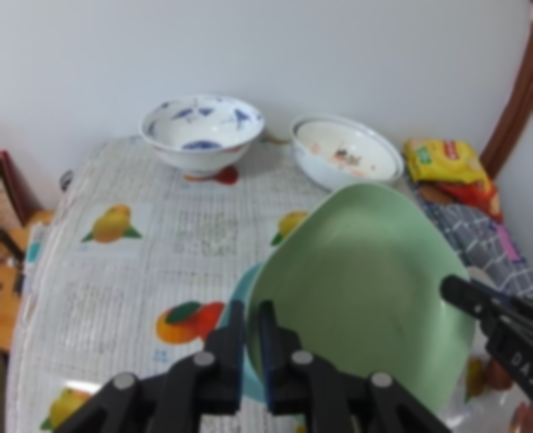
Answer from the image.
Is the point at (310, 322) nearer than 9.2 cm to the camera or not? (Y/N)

N.

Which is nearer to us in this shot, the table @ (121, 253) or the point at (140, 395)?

point at (140, 395)

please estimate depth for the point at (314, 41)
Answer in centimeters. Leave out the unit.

36.4

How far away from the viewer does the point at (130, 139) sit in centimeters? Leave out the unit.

42.7

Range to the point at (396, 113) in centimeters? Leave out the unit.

47.1

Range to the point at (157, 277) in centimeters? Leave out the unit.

25.7

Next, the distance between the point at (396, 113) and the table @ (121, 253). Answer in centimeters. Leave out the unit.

56.0

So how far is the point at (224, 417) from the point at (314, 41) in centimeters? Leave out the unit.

52.9

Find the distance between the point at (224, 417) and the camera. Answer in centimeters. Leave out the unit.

17.3

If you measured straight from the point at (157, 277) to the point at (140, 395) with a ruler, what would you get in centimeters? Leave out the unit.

21.8

